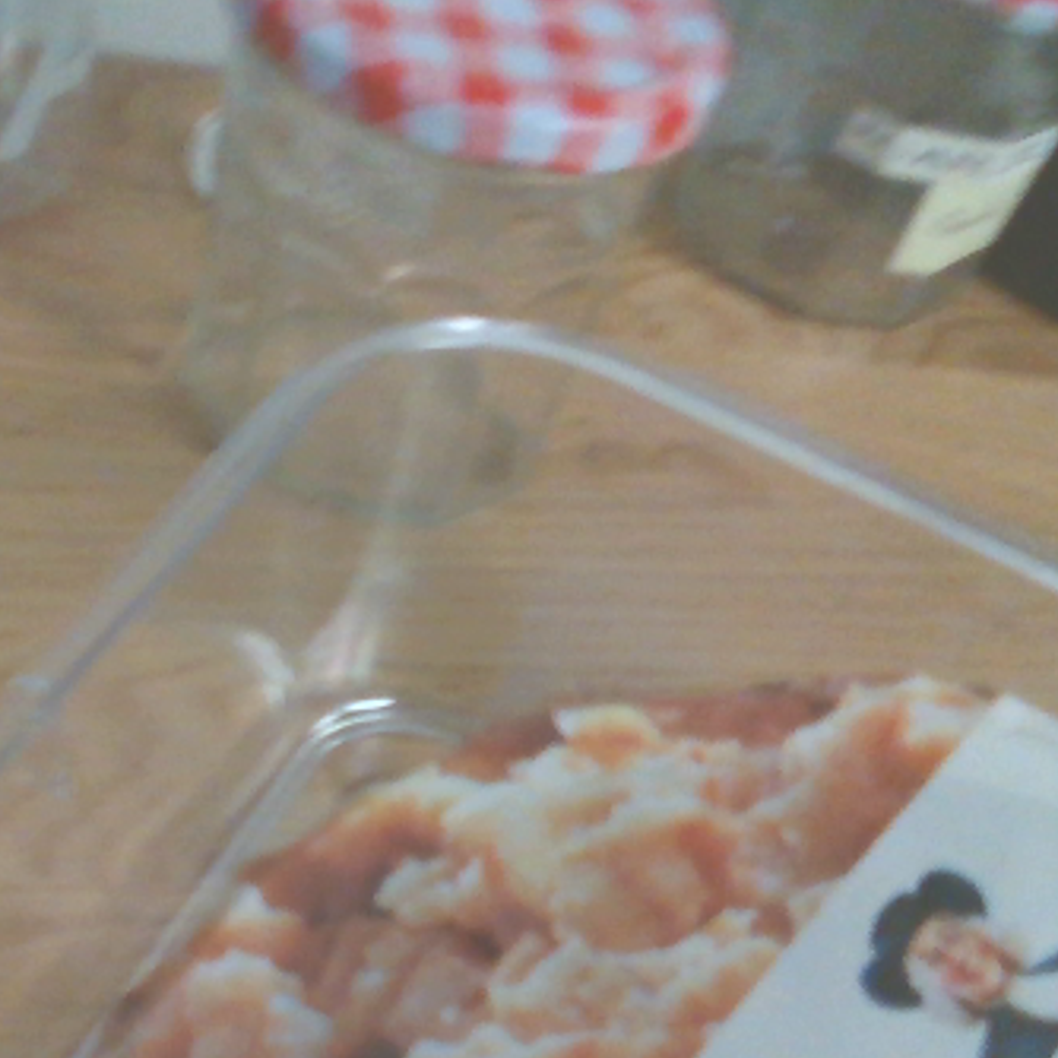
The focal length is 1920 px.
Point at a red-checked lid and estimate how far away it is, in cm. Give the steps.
Pixel: (549, 68)
Opposite edges: (289, 69), (726, 69)
Size in pixels = 726 − 289 = 437 px
Actual size ≈ 7.3 cm
Distance = focal length × actual size / size in pixels = 1920 × 7.3 / 437 = 32.1 cm
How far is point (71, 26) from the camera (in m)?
0.381
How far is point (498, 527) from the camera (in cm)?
35.0
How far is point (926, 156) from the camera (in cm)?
40.2
